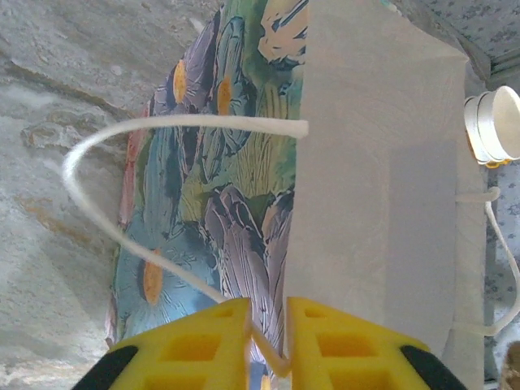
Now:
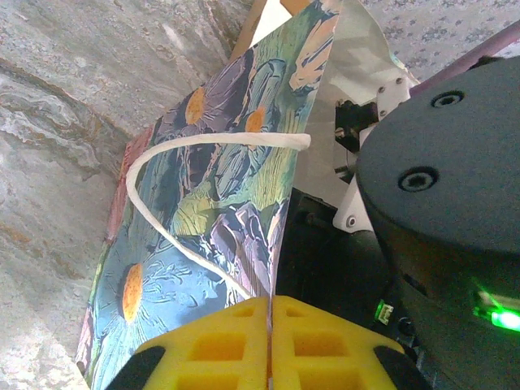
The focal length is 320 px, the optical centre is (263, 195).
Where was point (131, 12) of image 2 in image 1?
[158, 12]
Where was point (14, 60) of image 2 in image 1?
[60, 78]
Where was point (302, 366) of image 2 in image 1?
on the gripper
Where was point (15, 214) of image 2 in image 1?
[76, 218]
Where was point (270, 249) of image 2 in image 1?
moved
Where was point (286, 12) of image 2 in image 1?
out of view
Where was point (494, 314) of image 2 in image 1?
out of view
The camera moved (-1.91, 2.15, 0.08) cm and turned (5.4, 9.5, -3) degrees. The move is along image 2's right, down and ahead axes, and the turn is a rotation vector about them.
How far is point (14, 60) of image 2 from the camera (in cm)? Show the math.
Same point in image 1: (60, 78)
Lens distortion: small
Corrected for the turn = (60, 78) rotated by (-5.4, -9.5, 3) degrees = (-8, 86)
Shift in y = 86 - 60 = 26 px
Pixels from centre = 86 - 195 = -109 px
Depth = (focal length * move down - pixels from centre * move ahead) / shift = (320 * 2.15 - (-109) * 0.08) / 26 = (688 - (-8.72)) / 26 = 696.72 / 26 = 26.8 cm
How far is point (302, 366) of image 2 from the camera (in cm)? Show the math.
Same point in image 1: it moves with the camera, so can't triangulate
Depth: about 5.7 cm
